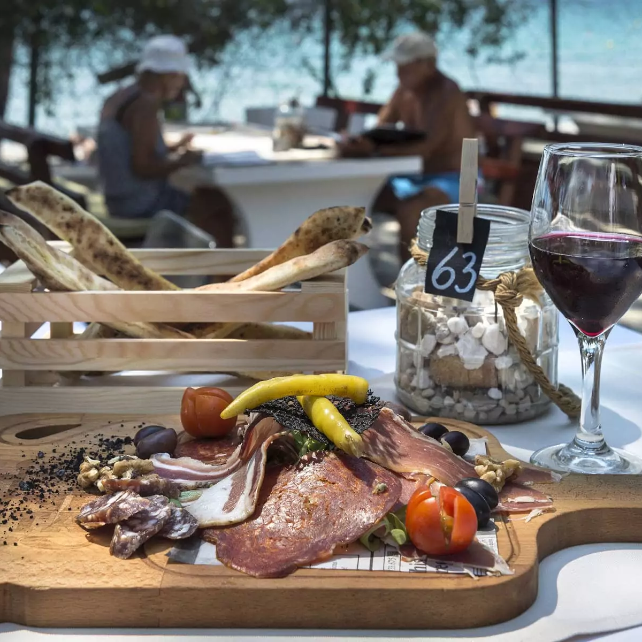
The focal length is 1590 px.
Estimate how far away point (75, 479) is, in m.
0.955
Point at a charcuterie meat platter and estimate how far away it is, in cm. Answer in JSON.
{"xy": [250, 570], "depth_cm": 84.0}
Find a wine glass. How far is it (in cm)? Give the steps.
Position in the image: (592, 269)
Endpoints: (589, 472), (595, 145)
Size in pixels = √((595 - 589)² + (472 - 145)²) = 327 px
Actual size ≈ 19.2 cm
Depth = focal length · actual size / size in pixels = 1590 · 19.2 / 327 = 93.4 cm
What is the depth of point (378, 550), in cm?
86.4
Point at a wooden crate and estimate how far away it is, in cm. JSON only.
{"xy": [167, 356], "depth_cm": 110.3}
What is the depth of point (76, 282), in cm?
109.1
